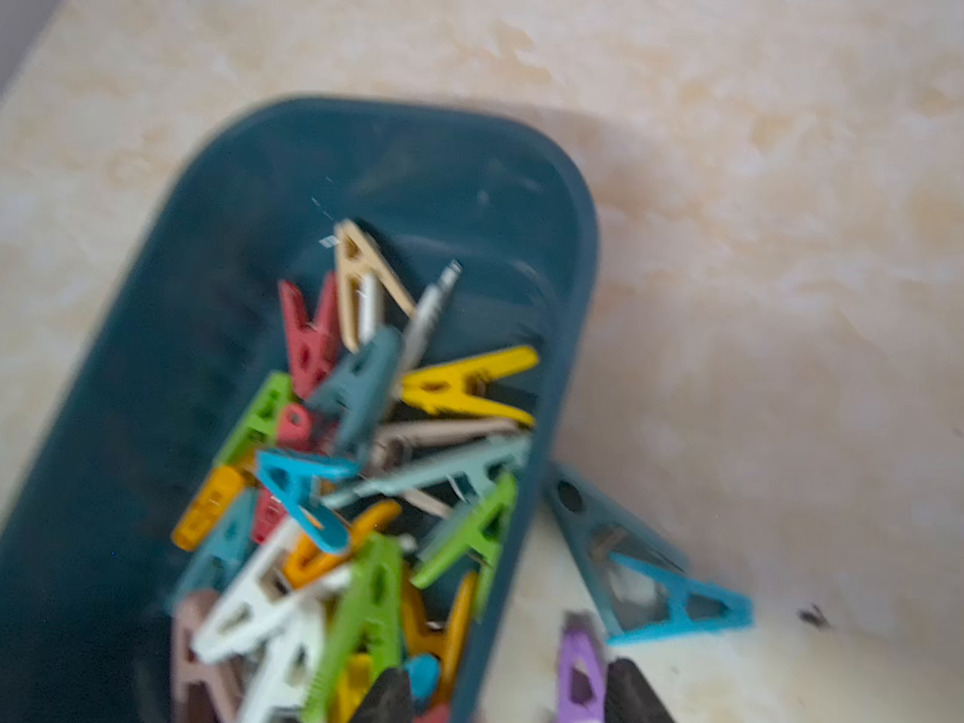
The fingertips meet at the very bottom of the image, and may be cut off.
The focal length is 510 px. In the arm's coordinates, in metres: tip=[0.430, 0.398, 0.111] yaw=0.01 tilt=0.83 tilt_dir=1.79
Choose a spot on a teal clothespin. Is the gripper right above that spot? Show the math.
Teal clothespin: at (603, 531)
Going straight down, the gripper lands at: (568, 662)
Error right in the image ≈ 0.013 m
Error up in the image ≈ 0.040 m
Image right, in the arm's axes = (cos(yaw), sin(yaw)) = (cos(0.01), sin(0.01)) = (1.000, 0.010)
Image up, in the arm's axes = (-sin(yaw), cos(yaw)) = (-0.010, 1.000)
Move = error right * image right + error up * image up = 0.013 * (1.000, 0.010) + 0.040 * (-0.010, 1.000) = (0.013, 0.040) m
Target = tip + move = (0.430, 0.398) + (0.013, 0.040) = (0.443, 0.438) m
Distance to move = sqrt(0.013^2 + 0.040^2) = 0.042 m
Lined up (within 0.02 m)? 0.042 >= 0.02, so no
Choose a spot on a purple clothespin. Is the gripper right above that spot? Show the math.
Purple clothespin: at (578, 678)
Going straight down, the gripper lands at: (568, 662)
Error right in the image ≈ 0.003 m
Error up in the image ≈ -0.005 m
Image right, in the arm's axes = (cos(yaw), sin(yaw)) = (cos(0.01), sin(0.01)) = (1.000, 0.010)
Image up, in the arm's axes = (-sin(yaw), cos(yaw)) = (-0.010, 1.000)
Move = error right * image right + error up * image up = 0.003 * (1.000, 0.010) + (-0.005) * (-0.010, 1.000) = (0.003, -0.005) m
Target = tip + move = (0.430, 0.398) + (0.003, -0.005) = (0.433, 0.393) m
Distance to move = sqrt(0.003^2 + (-0.005)^2) = 0.006 m
Lined up (within 0.02 m)? 0.006 < 0.02, so yes
